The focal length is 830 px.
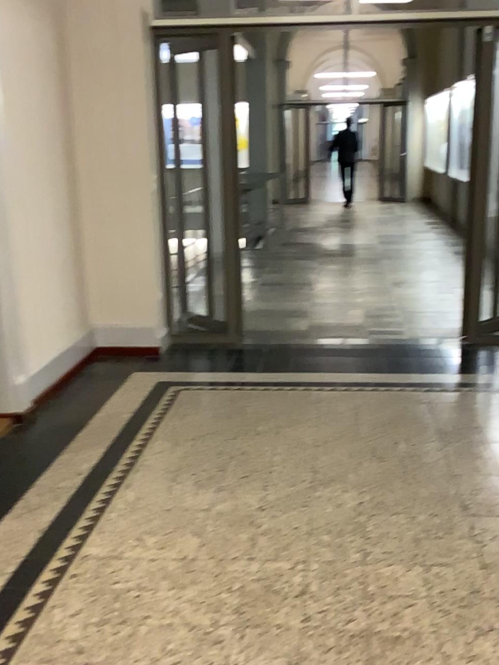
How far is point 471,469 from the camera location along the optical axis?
3.66m

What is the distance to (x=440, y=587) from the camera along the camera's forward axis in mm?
2696

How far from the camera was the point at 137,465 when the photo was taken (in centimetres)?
381

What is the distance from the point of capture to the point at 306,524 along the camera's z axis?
3.17m

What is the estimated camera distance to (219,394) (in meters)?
4.81

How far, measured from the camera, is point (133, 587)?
276cm

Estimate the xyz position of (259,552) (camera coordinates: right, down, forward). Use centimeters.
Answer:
(3, 79, 297)

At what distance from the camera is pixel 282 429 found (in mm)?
4203

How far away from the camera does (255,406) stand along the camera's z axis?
4586 mm

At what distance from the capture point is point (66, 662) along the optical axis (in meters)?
2.38

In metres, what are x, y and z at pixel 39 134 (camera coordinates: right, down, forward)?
(-1.24, -1.16, 5.00)

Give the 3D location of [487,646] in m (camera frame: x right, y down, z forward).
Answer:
(0.69, 0.91, 2.38)
